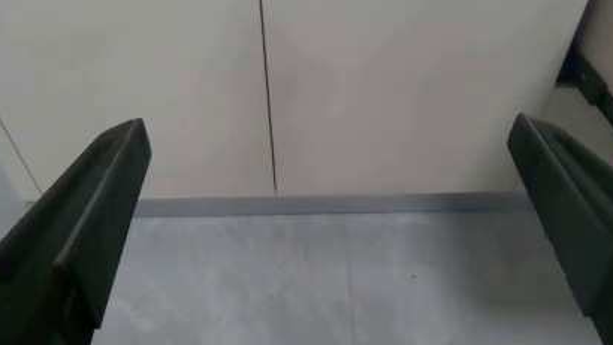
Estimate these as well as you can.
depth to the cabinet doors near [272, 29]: 626 mm
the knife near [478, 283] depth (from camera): Not in view
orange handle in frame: No
